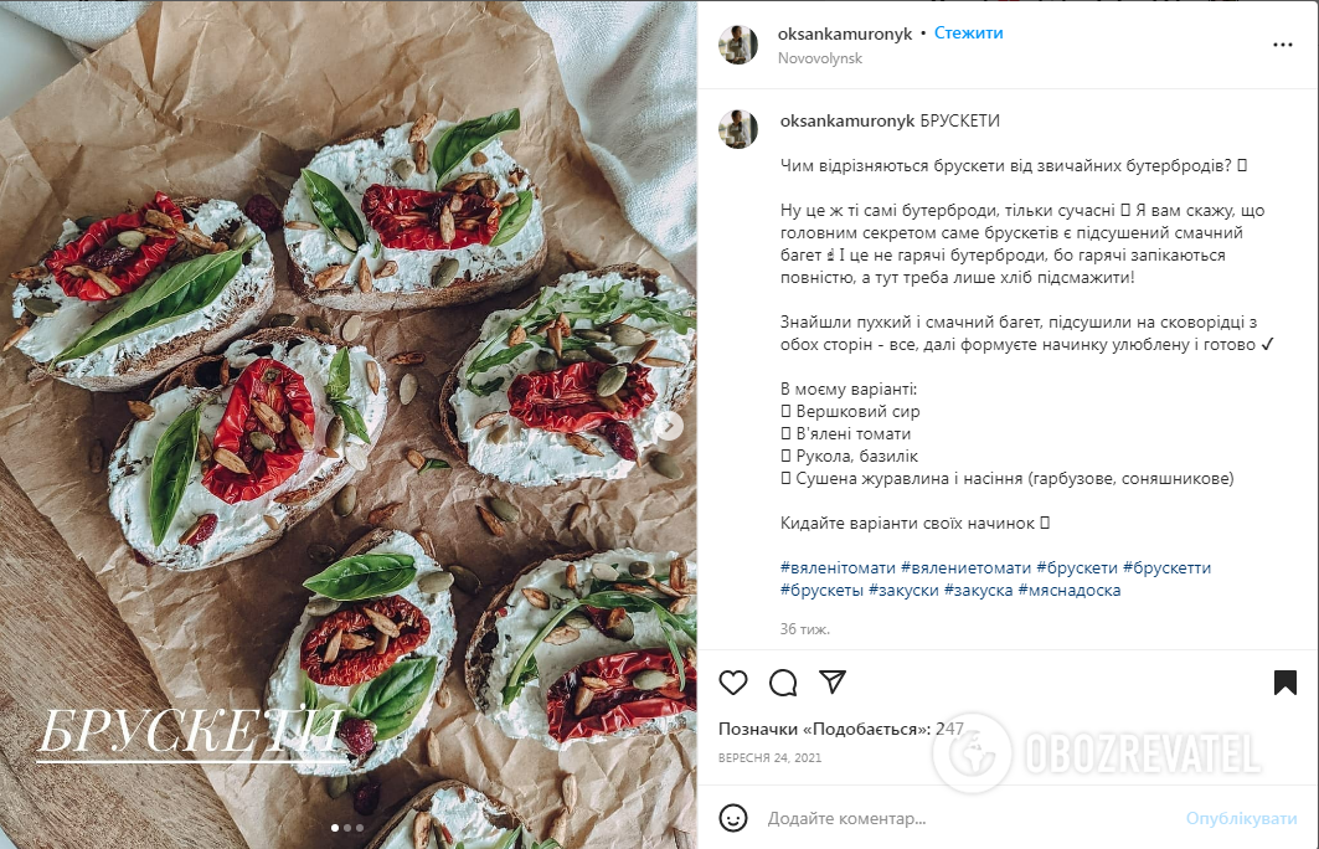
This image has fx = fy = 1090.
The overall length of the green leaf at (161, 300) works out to 7 cm.
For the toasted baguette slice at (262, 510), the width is 6 cm.
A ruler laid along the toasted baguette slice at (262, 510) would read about 10 cm.
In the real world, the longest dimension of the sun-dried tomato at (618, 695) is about 5 cm.
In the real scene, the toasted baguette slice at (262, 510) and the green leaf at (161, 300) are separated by 7 cm, point to point.
